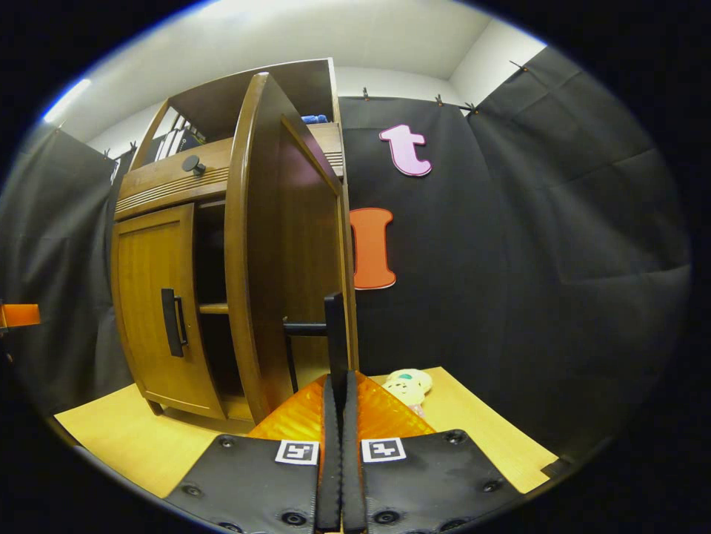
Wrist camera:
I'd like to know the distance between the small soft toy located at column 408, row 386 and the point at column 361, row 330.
about 0.354 m

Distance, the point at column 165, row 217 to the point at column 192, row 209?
about 0.072 m

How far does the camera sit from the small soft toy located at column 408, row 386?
about 0.559 m

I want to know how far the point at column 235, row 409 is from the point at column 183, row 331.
about 0.221 m

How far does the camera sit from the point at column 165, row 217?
about 0.355 m

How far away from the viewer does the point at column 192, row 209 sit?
about 0.365 m

